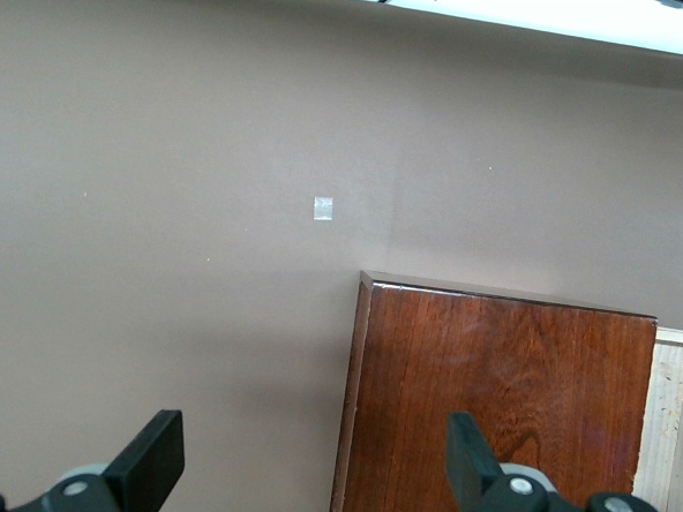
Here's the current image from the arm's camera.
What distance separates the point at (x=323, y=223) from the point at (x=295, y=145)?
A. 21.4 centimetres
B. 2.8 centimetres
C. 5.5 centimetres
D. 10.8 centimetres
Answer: D
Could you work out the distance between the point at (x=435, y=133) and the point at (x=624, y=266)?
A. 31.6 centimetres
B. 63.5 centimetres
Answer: A
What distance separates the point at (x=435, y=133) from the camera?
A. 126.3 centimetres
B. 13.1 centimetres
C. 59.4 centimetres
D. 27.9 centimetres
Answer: C
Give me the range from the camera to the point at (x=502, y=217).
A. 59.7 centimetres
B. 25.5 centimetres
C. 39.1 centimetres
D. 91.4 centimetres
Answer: A
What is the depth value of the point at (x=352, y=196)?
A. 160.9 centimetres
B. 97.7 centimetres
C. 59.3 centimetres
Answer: C
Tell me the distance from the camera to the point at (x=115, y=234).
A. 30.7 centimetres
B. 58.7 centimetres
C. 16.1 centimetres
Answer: B
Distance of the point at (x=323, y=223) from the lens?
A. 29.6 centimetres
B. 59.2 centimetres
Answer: B
